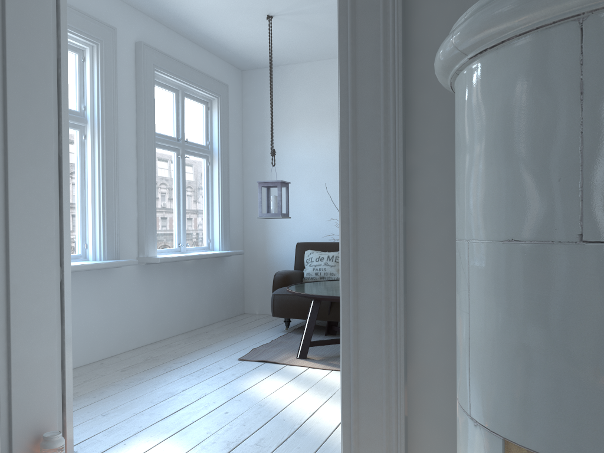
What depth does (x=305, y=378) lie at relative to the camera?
3400 millimetres

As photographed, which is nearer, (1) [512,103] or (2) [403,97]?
(1) [512,103]

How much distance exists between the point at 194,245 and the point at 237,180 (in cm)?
105

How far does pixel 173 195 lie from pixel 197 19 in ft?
5.20

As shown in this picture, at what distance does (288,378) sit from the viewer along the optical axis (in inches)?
134

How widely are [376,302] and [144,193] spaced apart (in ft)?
10.9

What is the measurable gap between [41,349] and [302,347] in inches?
84.7

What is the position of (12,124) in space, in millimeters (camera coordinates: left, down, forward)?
(1084, -419, 1956)

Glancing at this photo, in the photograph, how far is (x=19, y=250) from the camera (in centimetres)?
198

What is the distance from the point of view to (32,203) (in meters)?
2.04

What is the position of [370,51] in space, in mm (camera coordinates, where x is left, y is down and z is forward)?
(-182, -490, 1385)

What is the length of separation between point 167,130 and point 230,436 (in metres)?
3.22

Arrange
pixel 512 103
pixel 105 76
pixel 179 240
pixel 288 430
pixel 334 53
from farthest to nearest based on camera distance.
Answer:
pixel 334 53 → pixel 179 240 → pixel 105 76 → pixel 288 430 → pixel 512 103

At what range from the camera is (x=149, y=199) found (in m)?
4.39

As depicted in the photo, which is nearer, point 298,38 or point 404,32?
point 404,32

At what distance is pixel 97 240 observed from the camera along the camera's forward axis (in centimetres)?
389

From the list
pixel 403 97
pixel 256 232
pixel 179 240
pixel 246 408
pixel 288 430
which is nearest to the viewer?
pixel 403 97

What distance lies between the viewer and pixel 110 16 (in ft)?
13.3

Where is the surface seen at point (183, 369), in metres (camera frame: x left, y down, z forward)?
(0.83, 0.93, 3.65)

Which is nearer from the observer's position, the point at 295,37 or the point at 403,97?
the point at 403,97

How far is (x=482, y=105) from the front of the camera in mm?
880

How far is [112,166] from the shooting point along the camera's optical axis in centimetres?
399

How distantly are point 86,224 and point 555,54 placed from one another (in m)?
3.70
